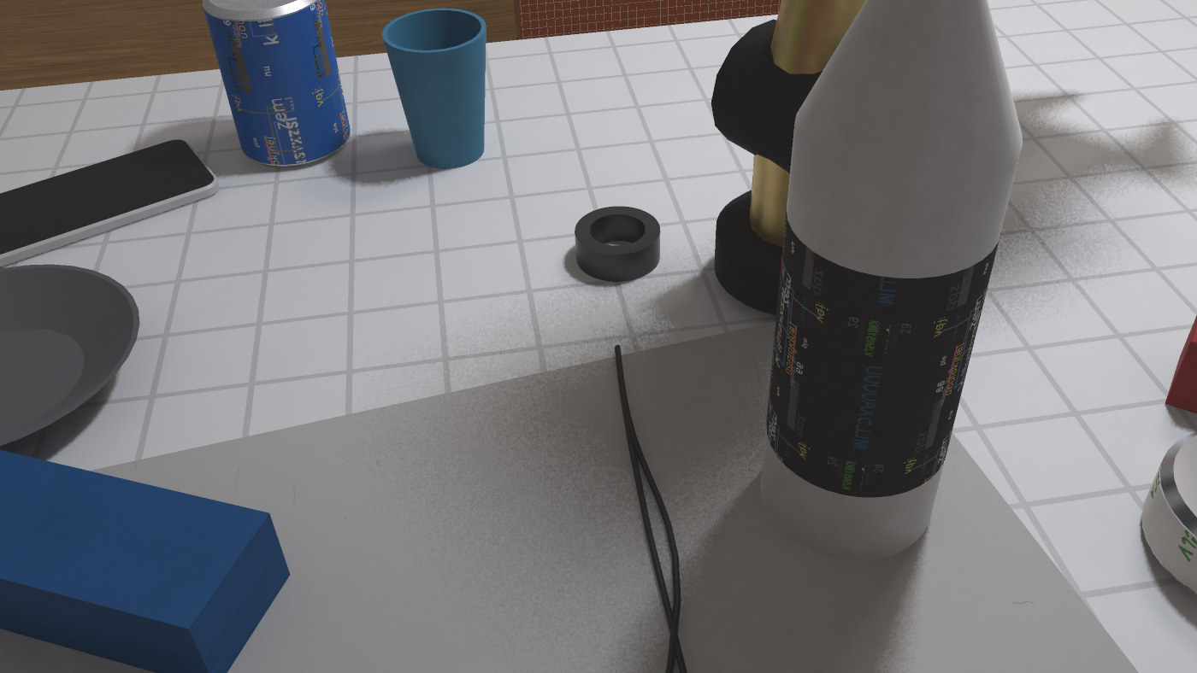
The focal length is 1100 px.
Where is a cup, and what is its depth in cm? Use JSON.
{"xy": [440, 83], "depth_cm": 68.1}
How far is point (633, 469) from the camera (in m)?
0.509
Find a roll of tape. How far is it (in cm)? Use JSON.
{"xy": [622, 256], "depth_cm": 61.6}
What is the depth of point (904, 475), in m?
0.436
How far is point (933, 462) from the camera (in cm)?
44.2
